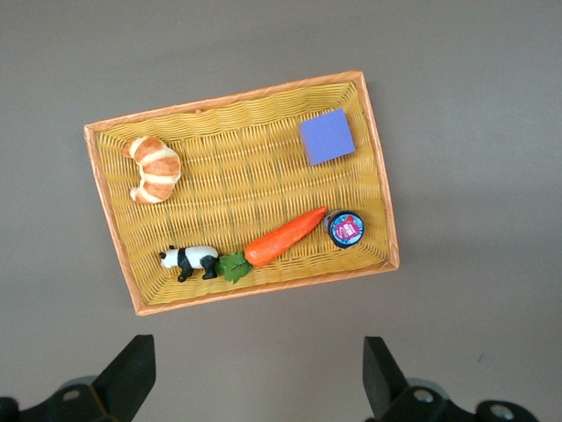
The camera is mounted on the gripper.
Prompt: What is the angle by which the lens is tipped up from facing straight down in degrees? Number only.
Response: 4

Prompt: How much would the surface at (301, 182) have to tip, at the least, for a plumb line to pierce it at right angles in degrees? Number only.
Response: 2

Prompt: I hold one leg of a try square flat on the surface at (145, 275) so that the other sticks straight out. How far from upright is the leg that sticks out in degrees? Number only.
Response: 62

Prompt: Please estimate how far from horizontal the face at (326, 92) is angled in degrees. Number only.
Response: 63

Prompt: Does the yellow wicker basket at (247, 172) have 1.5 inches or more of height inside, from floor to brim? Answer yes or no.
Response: yes

